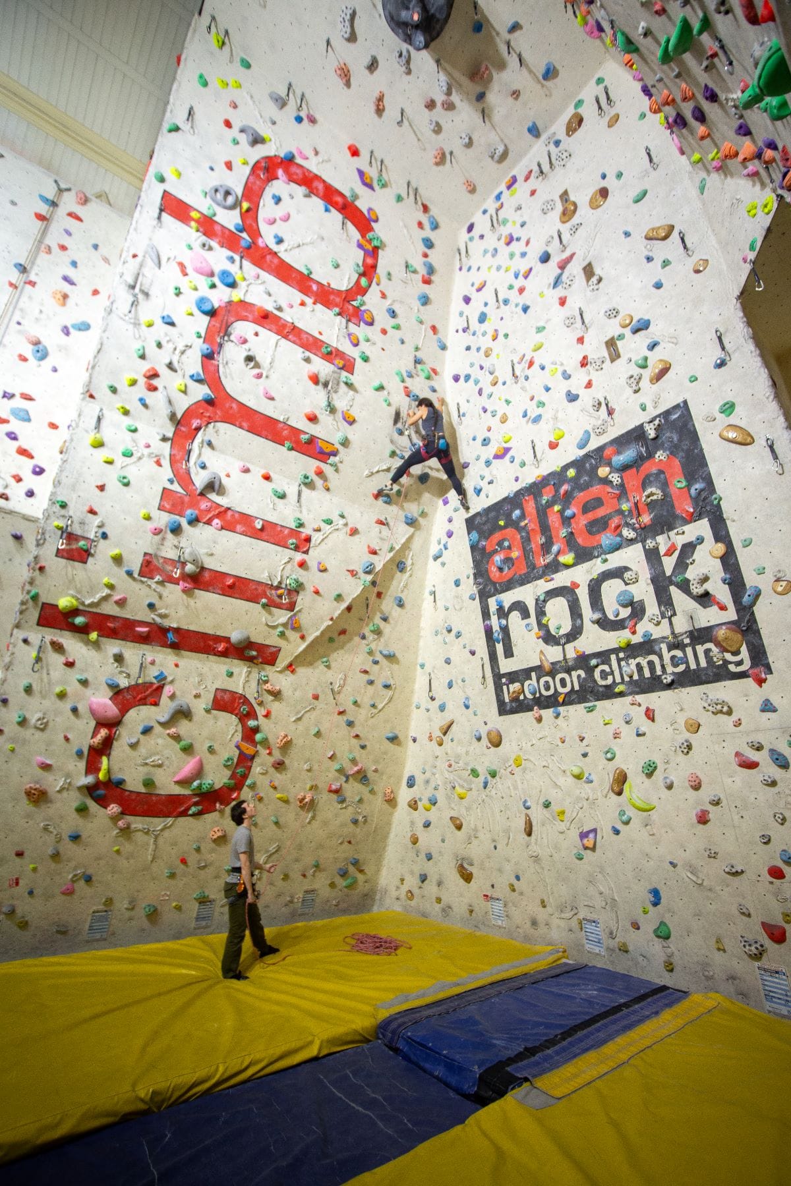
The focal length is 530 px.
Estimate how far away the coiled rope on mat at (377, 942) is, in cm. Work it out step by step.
Edge pixels: (344, 942), (411, 947)
Real size ≈ 38.2 cm
Size in pixels = √((411 - 344)² + (947 - 942)²) = 67 px
Distance = focal length · real size / size in pixels = 530 · 38.2 / 67 = 302.2 cm
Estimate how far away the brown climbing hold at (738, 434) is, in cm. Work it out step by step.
Edge pixels: (719, 432), (754, 442)
Real size ≈ 17.3 cm
Size in pixels = √((754 - 719)² + (442 - 432)²) = 36 px
Distance = focal length · real size / size in pixels = 530 · 17.3 / 36 = 254.7 cm
